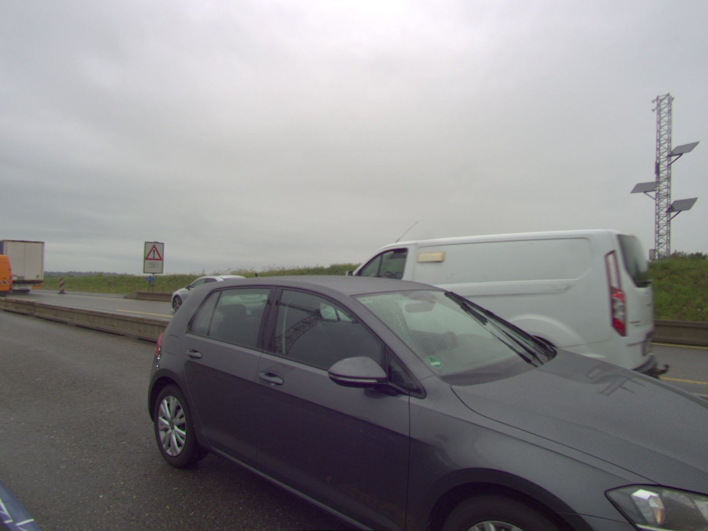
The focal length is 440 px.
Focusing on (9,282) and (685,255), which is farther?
(9,282)

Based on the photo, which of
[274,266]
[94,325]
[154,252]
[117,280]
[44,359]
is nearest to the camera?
[44,359]

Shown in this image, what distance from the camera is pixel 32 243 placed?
31.3m

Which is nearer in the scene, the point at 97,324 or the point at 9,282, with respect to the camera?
the point at 97,324

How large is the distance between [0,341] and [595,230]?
39.2 feet

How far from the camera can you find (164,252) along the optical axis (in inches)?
1230

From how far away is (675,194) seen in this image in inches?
172

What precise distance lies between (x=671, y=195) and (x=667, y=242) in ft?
1.45

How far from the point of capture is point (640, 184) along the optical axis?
4559mm

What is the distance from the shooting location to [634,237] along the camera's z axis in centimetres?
462

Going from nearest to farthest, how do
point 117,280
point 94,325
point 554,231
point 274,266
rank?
point 554,231
point 94,325
point 274,266
point 117,280

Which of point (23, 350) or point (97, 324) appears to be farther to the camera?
point (97, 324)

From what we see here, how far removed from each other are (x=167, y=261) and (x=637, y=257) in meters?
28.8

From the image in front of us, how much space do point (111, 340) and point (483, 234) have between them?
8759 mm

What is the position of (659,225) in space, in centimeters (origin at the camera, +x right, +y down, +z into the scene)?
(303, -39, 450)

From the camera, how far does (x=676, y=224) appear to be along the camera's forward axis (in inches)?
173

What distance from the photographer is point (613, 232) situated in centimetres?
474

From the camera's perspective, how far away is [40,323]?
13640 mm

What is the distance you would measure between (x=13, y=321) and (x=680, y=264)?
57.9 feet

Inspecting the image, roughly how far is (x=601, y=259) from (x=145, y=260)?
2850 cm

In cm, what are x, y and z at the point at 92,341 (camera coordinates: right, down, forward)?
(-597, 169, 988)

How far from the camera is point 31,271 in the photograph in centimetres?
3122

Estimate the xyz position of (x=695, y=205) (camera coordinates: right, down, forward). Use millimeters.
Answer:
(3214, -556, 4282)
